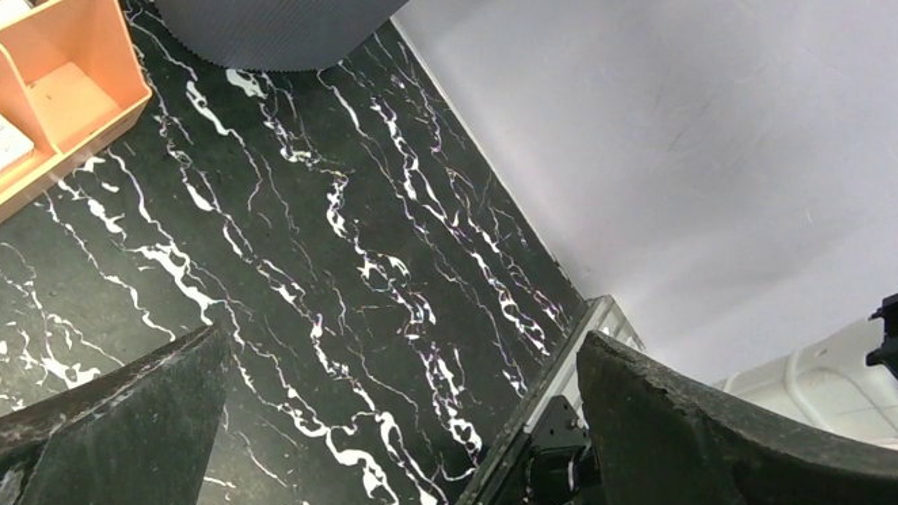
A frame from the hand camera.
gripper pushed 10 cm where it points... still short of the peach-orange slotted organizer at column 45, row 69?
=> yes
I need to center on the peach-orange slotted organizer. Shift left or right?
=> left
